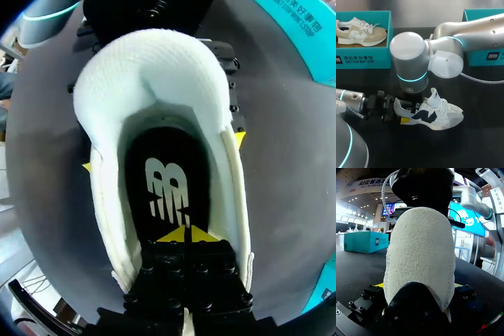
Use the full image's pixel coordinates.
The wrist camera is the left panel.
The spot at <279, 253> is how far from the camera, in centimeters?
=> That's 14.4 centimeters.
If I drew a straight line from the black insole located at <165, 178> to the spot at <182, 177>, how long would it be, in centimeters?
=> 1.2 centimeters
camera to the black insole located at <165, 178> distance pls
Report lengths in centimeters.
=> 10.2 centimeters, roughly.
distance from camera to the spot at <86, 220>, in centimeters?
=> I'd estimate 15.9 centimeters.
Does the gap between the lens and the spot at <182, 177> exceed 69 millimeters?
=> yes
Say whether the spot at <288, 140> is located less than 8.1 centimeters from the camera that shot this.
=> no
